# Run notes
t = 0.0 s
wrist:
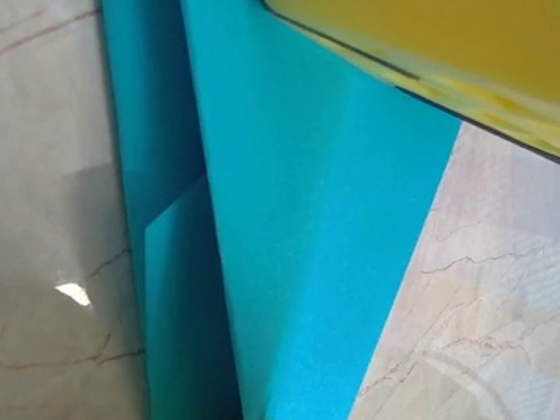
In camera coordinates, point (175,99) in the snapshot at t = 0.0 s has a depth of 67 mm.
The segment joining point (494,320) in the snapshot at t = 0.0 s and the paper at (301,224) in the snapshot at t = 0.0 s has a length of 129 mm.
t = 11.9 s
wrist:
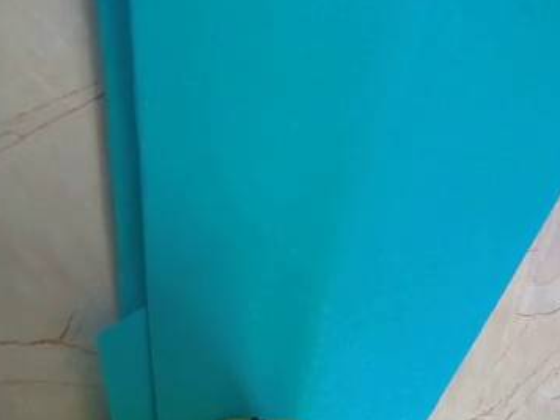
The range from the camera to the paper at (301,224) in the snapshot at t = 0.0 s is 89 mm.
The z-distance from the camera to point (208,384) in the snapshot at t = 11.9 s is 85 mm.
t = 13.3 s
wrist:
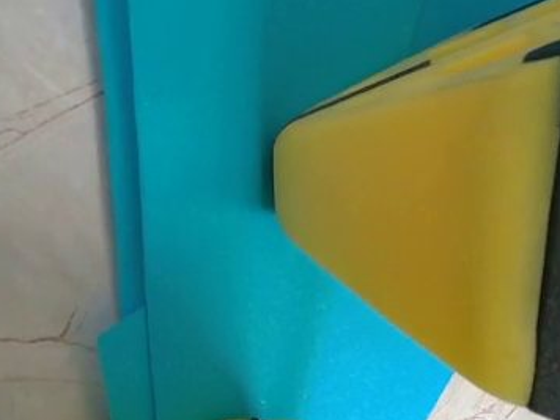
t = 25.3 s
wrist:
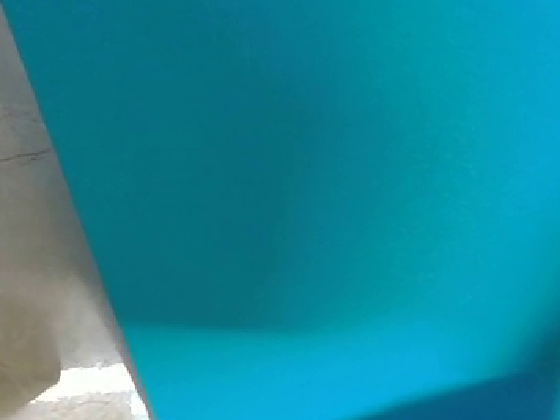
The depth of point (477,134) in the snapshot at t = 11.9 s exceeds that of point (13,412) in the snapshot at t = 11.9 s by 45 mm.
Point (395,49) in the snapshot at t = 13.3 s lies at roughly 98 mm from the camera.
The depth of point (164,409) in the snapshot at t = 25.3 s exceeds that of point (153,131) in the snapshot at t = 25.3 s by 22 mm.
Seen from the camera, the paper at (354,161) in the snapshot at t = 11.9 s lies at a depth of 96 mm.
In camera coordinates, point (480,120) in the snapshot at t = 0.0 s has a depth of 83 mm.
